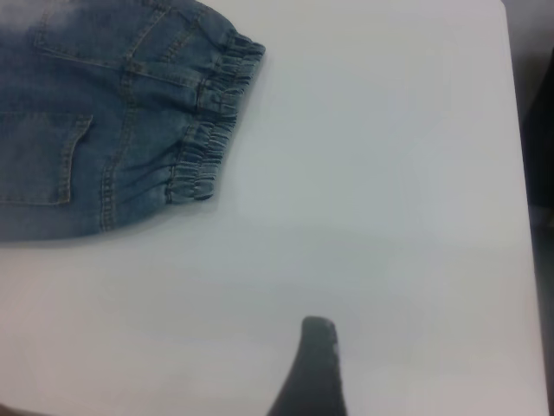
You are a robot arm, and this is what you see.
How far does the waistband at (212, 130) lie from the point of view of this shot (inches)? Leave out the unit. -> 20
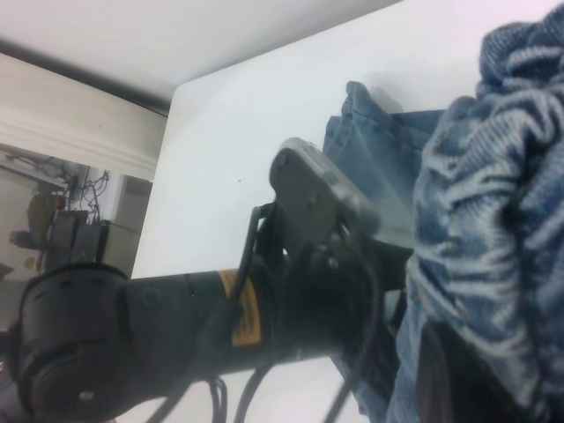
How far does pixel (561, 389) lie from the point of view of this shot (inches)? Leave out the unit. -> 4
